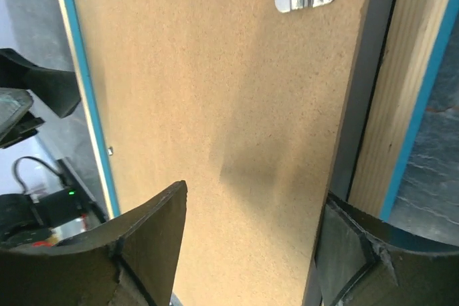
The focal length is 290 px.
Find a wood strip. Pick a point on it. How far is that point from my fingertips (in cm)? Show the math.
Where the fingertips would meet: pixel (245, 187), depth ~ 15.0 cm
Wood strip: pixel (420, 7), depth ~ 9.4 cm
Ahead = object depth - fingertip depth = 9.4 - 15.0 = -5.6 cm
Right of the fingertips ~ 5.8 cm
Down from the fingertips ~ -6.5 cm
Straight-line distance = sqrt(ahead**2 + right**2 + down**2) = sqrt((-5.6)**2 + 5.8**2 + (-6.5)**2) = 10.4 cm
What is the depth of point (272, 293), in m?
0.168
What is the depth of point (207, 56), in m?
0.154
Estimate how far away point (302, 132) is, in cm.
11.9
